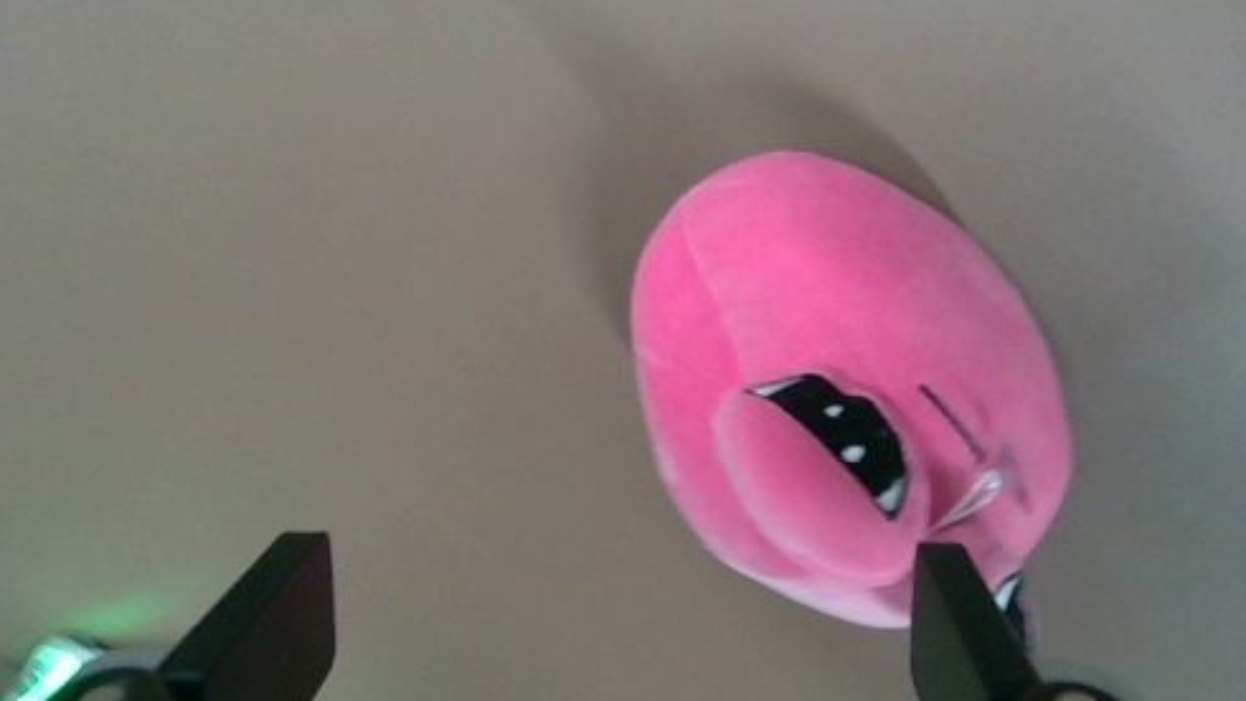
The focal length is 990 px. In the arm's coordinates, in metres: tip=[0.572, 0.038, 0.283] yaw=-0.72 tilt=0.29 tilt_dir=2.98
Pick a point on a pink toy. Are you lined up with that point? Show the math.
Pink toy: at (848, 384)
Spot straight below the gripper: (781, 294)
Gap right in the image ≈ 0.024 m
Gap up in the image ≈ -0.021 m
Image right, in the arm's axes = (cos(yaw), sin(yaw)) = (cos(-0.72), sin(-0.72)) = (0.752, -0.659)
Image up, in the arm's axes = (-sin(yaw), cos(yaw)) = (0.659, 0.752)
Move = gap right · image right + gap up · image up = 0.024 · (0.752, -0.659) + (-0.021) · (0.659, 0.752) = (0.004, -0.032) m
Target = tip + move = (0.572, 0.038) + (0.004, -0.032) = (0.576, 0.006) m
Distance to move = √(0.004² + (-0.032)²) = 0.032 m
Lined up (within 0.02 m)? 0.032 ≥ 0.02, so no
